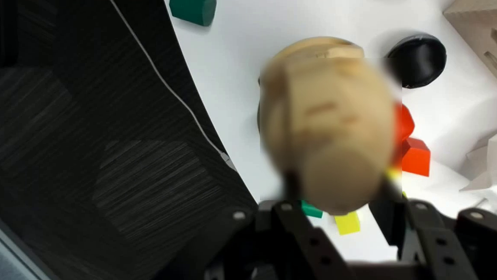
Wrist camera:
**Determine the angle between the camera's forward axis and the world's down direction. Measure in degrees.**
23°

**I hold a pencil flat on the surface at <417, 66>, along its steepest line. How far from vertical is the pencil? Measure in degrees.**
82°

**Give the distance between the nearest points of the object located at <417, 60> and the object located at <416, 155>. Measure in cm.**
6.9cm

